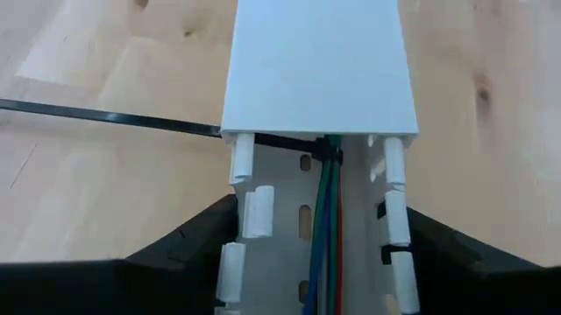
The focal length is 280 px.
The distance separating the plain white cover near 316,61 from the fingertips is 0.054 metres.
